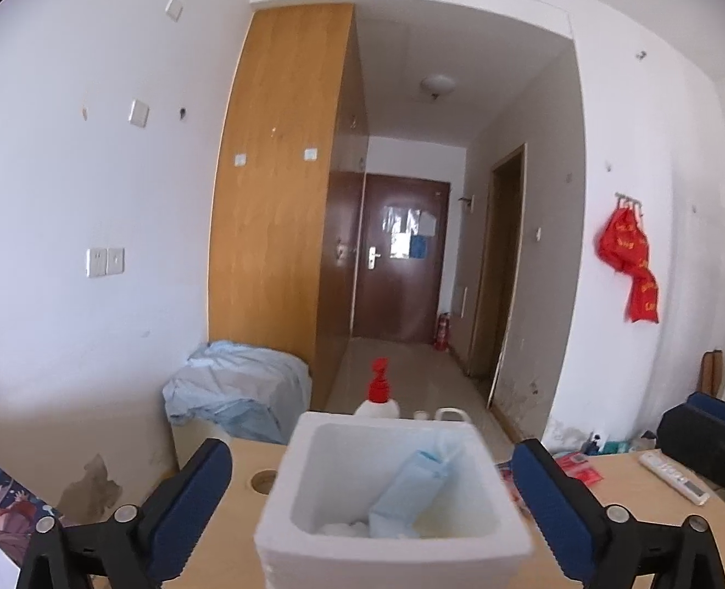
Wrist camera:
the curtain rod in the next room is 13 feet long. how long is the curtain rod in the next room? it's 13 feet long.
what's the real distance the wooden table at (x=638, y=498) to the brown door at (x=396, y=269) 378cm.
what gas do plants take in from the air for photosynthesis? carbon dioxide
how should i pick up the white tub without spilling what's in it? grip both sides and keep it level
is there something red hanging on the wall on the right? yes, on a hook
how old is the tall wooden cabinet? i can't tell its age from the photo.
